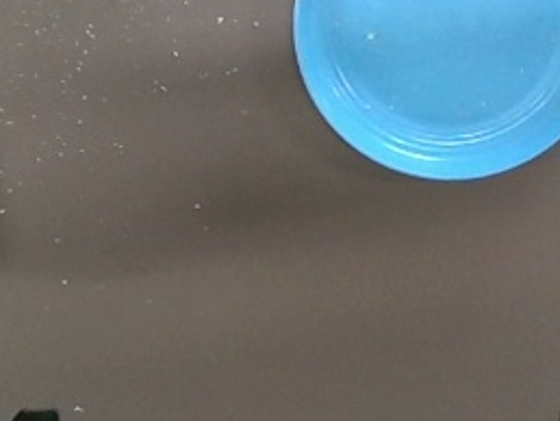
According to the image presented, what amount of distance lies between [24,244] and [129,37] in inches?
6.40

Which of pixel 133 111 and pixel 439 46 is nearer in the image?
pixel 439 46

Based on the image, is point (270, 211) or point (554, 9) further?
point (270, 211)

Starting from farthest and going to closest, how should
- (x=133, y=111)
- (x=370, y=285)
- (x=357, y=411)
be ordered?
1. (x=357, y=411)
2. (x=370, y=285)
3. (x=133, y=111)

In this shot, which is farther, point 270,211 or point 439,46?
point 270,211

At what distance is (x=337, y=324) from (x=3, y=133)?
26.0 centimetres

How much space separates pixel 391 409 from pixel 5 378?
27.7 cm

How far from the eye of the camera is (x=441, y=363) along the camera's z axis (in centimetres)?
61.2

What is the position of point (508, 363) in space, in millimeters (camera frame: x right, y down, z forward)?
(166, 110, 609)

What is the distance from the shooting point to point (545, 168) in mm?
551

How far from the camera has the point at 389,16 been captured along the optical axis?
0.514 m

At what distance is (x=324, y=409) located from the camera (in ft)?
2.074

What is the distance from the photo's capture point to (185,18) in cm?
53.0

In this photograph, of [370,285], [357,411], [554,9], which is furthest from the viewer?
[357,411]

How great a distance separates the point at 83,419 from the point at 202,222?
0.590ft

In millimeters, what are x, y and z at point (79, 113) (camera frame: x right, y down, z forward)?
(-129, -64, 558)

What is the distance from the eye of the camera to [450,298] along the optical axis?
592mm

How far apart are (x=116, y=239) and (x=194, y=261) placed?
55 mm

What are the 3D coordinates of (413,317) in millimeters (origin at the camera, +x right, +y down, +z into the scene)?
(95, 75, 599)

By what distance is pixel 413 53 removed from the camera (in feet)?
1.712

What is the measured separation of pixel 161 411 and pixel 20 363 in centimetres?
10.5

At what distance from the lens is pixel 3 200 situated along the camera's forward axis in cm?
58.5

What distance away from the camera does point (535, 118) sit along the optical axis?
0.524 metres
